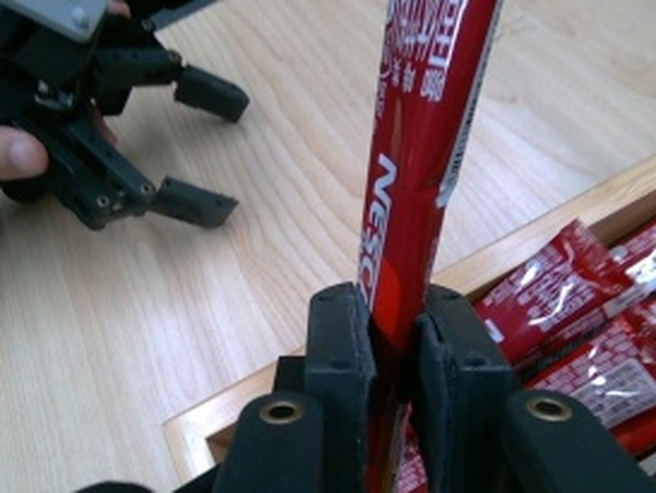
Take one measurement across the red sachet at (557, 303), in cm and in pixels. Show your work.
Actual span ≈ 2.8 cm
Opposite edges: (524, 262), (583, 336)
Span in pixels = sqrt((583 - 524)^2 + (336 - 262)^2) = 95 px
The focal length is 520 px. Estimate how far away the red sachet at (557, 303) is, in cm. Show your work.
Depth = focal length * actual span / span in pixels = 520 * 2.8 / 95 = 15.3 cm
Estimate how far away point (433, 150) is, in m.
0.07
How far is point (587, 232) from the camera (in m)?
0.16
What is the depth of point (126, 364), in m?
0.26
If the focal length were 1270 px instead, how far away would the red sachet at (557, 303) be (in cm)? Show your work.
Depth = focal length * actual span / span in pixels = 1270 * 2.8 / 95 = 37.4 cm
